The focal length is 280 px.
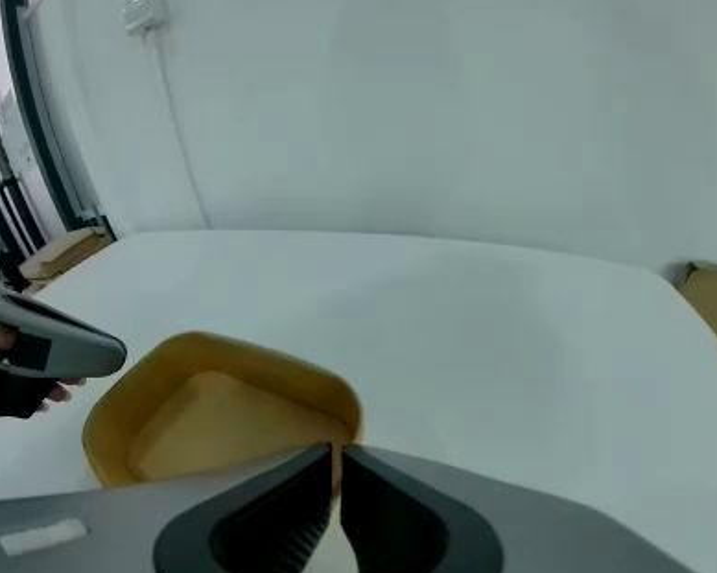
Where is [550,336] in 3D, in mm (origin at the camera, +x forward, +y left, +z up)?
(218, -170, -41)

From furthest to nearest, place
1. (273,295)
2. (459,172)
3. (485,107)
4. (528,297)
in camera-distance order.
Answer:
1. (459,172)
2. (485,107)
3. (273,295)
4. (528,297)

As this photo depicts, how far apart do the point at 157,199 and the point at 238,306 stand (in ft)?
1.70

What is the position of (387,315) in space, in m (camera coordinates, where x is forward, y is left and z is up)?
(0.264, -0.028, -0.028)

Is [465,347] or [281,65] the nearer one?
[465,347]

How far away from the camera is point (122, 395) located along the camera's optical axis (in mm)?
141

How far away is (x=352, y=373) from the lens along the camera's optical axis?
0.691ft

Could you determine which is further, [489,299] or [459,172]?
[459,172]

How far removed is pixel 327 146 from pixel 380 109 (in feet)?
0.36

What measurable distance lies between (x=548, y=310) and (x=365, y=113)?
0.39 metres

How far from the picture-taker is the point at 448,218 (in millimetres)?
481

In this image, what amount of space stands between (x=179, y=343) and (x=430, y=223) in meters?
0.44

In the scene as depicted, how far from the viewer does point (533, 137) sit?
0.37 metres

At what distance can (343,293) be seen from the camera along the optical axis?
30.3cm

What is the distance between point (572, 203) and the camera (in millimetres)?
409

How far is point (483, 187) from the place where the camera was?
1.434 feet

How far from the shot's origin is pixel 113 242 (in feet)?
2.21

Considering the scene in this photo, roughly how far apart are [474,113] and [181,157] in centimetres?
57.1

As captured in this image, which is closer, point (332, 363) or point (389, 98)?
point (332, 363)

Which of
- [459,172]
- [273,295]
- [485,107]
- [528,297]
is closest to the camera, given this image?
[528,297]

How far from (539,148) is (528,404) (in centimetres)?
40.3

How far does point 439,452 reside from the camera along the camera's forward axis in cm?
15.0

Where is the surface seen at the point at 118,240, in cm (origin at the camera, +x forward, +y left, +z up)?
(69.1, 73.2, 15.7)
